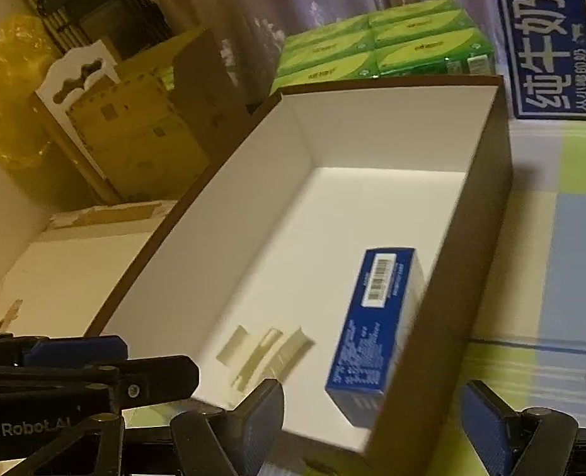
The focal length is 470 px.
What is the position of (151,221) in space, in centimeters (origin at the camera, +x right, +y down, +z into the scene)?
(-37.4, -4.6, 120.8)

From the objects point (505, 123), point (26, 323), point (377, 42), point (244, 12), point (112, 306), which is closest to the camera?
point (112, 306)

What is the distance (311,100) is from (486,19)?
3.714 ft

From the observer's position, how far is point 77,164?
1.32 meters

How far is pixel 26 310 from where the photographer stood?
3.969 feet

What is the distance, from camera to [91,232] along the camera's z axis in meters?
1.33

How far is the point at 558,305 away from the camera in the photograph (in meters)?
0.32

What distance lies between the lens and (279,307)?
17.30 inches

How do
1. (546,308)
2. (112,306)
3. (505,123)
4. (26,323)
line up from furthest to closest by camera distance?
(26,323)
(505,123)
(112,306)
(546,308)

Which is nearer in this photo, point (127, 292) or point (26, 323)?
point (127, 292)

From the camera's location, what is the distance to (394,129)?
47.3 cm

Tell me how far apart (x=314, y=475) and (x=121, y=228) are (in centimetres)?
111.4

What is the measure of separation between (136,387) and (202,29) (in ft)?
3.80

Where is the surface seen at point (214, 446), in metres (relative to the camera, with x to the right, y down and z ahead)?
(-0.016, 0.038, 0.081)

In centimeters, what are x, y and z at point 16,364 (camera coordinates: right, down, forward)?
(-13.6, 5.6, 19.4)

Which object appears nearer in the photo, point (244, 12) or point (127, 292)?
point (127, 292)

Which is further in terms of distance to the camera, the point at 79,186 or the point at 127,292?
the point at 79,186

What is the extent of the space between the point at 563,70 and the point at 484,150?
0.22m

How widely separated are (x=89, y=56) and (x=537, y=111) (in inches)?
53.30

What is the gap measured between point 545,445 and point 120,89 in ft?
4.00

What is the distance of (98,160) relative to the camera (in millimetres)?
1309

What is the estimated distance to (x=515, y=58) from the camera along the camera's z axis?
1.467ft

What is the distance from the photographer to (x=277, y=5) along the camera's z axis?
5.064ft
